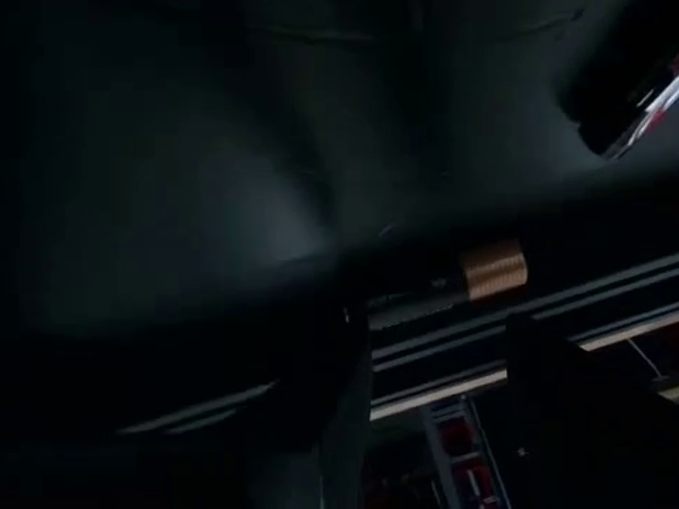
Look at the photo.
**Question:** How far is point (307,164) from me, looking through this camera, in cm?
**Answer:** Approximately 8.6 cm.

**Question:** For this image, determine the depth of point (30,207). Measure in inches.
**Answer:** I'd say 3.2 in.

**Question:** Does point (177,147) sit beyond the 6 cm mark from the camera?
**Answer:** yes

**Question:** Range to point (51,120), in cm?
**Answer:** Roughly 6.8 cm.

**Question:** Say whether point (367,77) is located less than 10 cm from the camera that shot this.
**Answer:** yes

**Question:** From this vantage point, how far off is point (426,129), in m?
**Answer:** The camera is 0.085 m from point (426,129).

